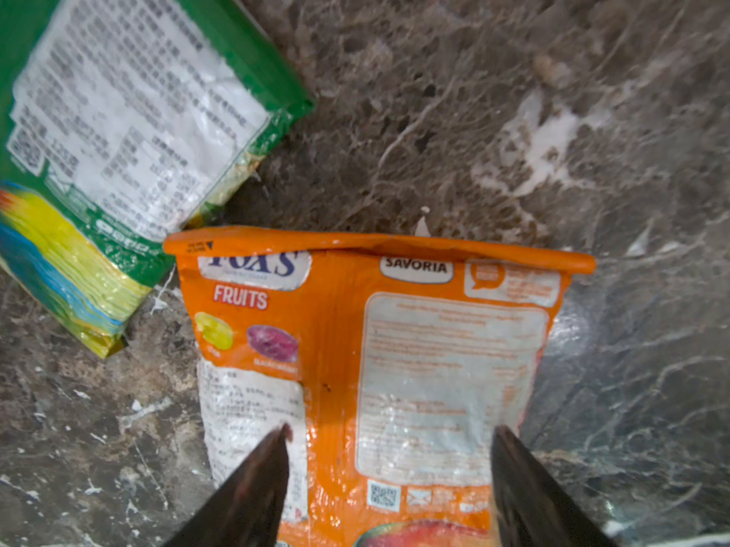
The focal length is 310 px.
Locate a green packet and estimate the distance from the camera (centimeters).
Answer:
(108, 119), 10.0 centimeters

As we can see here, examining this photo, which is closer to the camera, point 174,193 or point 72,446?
point 174,193

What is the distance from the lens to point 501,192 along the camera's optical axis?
99mm

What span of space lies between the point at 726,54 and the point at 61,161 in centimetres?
19.8

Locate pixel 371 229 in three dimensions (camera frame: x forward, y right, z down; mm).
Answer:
(114, 3, -16)

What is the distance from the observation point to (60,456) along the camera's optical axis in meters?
0.203

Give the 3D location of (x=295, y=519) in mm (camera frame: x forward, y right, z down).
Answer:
(114, -24, 83)

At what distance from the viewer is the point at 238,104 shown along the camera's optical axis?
0.316ft

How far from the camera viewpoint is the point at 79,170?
0.106 meters

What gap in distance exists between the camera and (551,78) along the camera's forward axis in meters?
0.087

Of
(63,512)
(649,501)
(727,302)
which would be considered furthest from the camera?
(63,512)

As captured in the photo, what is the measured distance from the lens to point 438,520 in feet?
0.333

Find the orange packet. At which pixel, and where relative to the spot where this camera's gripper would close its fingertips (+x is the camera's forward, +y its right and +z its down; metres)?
(368, 332), offset (-0.001, -0.005, -0.033)

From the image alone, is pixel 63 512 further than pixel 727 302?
Yes

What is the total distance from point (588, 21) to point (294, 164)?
10.0cm

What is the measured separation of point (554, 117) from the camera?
8.9 cm

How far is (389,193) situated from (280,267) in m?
0.044

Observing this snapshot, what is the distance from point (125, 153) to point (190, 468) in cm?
15.5

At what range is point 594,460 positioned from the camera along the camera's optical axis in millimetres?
113
